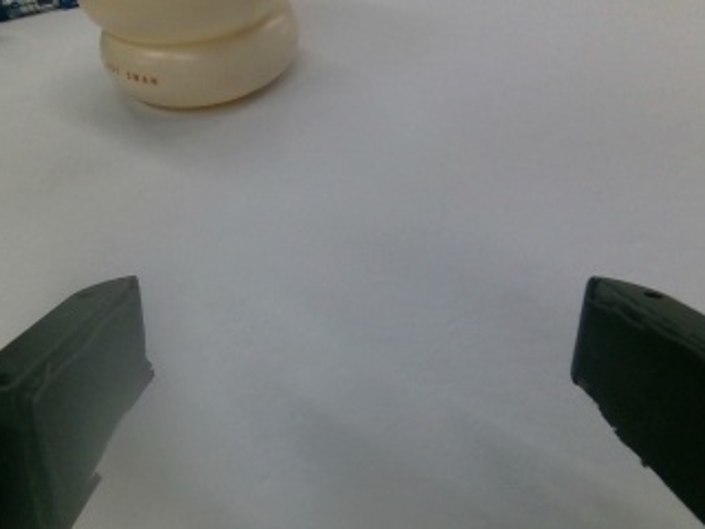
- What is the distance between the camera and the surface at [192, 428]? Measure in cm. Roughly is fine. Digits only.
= 13
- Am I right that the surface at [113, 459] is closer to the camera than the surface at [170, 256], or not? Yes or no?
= yes
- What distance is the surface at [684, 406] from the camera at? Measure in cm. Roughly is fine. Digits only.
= 7
